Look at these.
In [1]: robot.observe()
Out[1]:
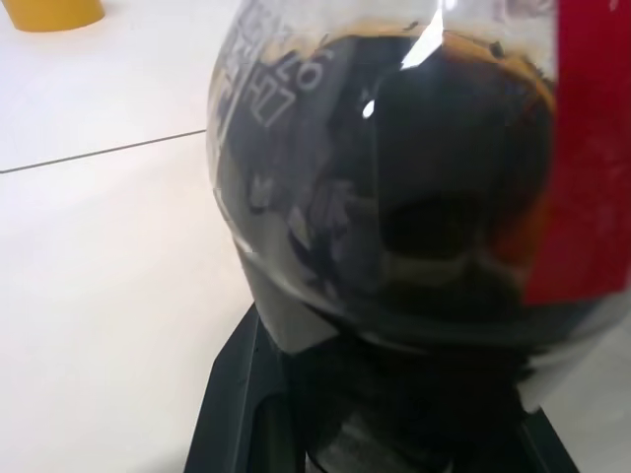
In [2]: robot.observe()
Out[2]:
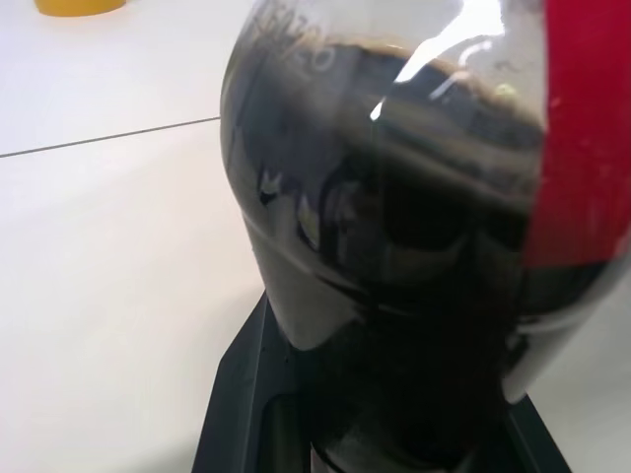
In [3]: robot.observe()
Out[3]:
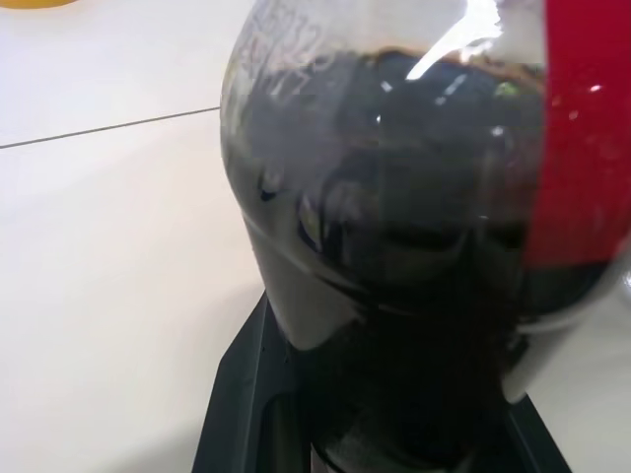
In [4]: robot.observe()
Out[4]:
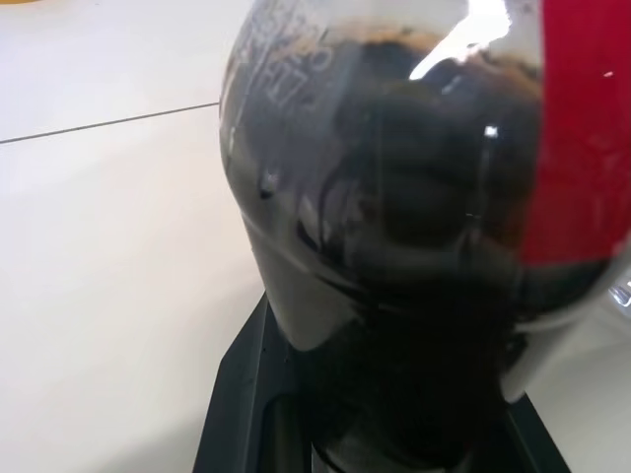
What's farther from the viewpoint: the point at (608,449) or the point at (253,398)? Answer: The point at (608,449) is more distant.
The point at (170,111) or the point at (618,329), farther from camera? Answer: My answer is the point at (170,111).
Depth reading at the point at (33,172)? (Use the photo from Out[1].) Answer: I'd say 20.0 centimetres.
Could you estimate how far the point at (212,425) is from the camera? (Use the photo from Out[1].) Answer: I'd say 5.9 centimetres.
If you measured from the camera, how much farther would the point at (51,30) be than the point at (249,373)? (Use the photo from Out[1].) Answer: Just about 28.5 centimetres.
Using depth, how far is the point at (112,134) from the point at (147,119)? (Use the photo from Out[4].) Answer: roughly 2.2 centimetres
